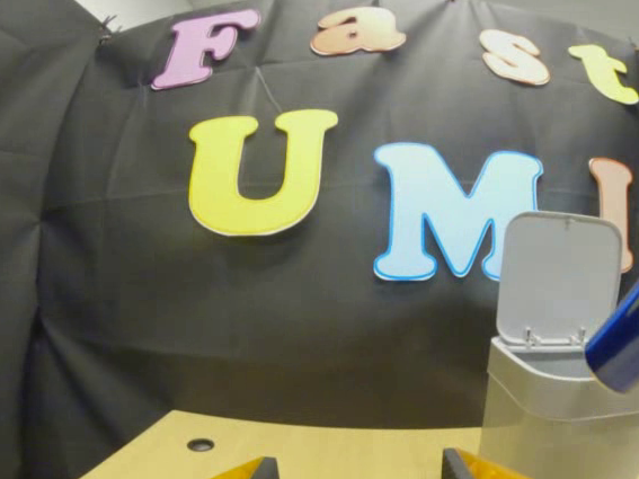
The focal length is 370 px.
**Question:** in the picture how much farther away the spot at pixel x=353, y=335 is than the spot at pixel x=339, y=475
a: 82.8 cm b: 153.5 cm c: 24.1 cm d: 44.7 cm
**Answer:** c

**Question:** Depth to the spot at pixel x=268, y=409, please.
a: 140.3 cm b: 72.8 cm
**Answer:** b

**Question:** Give the depth of the spot at pixel x=464, y=42 relative to the camera.
a: 33.3 cm b: 20.6 cm c: 53.9 cm d: 87.3 cm
**Answer:** d

**Question:** Distance between the spot at pixel x=353, y=335 and the spot at pixel x=268, y=409 please
a: 28.1 cm b: 56.5 cm c: 14.0 cm d: 7.0 cm
**Answer:** a

